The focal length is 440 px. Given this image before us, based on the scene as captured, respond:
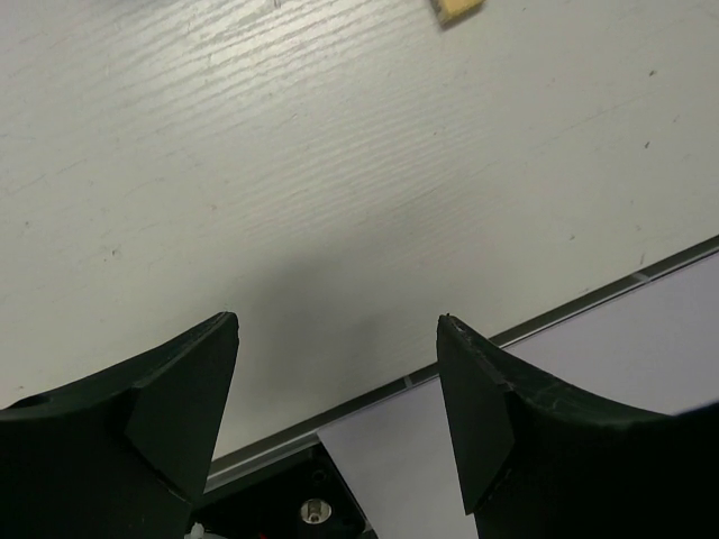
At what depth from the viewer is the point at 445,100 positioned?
0.214m

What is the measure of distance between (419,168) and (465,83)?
0.150 ft

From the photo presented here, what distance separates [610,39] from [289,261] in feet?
0.633

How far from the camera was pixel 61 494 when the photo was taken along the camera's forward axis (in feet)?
0.209

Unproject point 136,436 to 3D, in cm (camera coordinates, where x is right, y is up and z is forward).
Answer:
(-4.0, -3.1, 8.2)

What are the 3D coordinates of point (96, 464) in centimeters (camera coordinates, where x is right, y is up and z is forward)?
(-4.1, -3.0, 7.0)

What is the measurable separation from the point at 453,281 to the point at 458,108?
0.295ft

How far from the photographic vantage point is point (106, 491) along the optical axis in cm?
7.3

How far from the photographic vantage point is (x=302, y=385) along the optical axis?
254mm

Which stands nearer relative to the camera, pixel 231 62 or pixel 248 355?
pixel 231 62

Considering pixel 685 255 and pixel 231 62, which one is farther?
pixel 685 255

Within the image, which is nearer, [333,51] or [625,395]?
[333,51]

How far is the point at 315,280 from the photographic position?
0.773 ft

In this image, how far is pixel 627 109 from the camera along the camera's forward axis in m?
0.224

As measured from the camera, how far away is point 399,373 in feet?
0.846

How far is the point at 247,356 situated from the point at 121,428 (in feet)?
0.558

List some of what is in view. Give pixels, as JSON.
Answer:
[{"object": "tan block", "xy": [460, 9]}]

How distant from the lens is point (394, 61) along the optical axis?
0.678 feet
